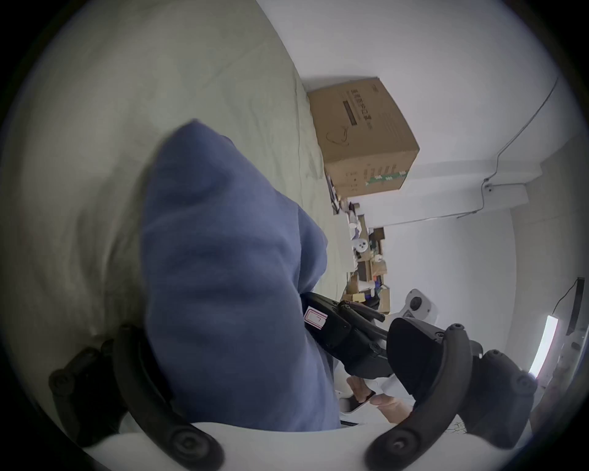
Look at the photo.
### Depth reading at the point at (303,119)?
[A] 70.4cm
[B] 49.2cm
B

### Depth reading at the point at (219,109)?
[A] 37.8cm
[B] 24.8cm
[C] 10.7cm
[D] 16.3cm
C

### Depth reading at the point at (408,181)?
[A] 211.3cm
[B] 100.9cm
A

### Depth reading at the point at (375,328)?
[A] 13.4cm
[B] 26.9cm
A

### Depth reading at the point at (402,214)?
[A] 171.9cm
[B] 258.8cm
B

### Depth reading at the point at (385,168)?
[A] 174.3cm
[B] 80.8cm
B

### Estimate how far from the lens the point at (411,285) is.
[A] 457.7cm
[B] 839.4cm
[C] 136.1cm
[D] 249.6cm
D

### Distance between the point at (408,181) and the point at (219,109) please
[A] 273.4cm
[B] 568.6cm
[C] 1182.3cm
A

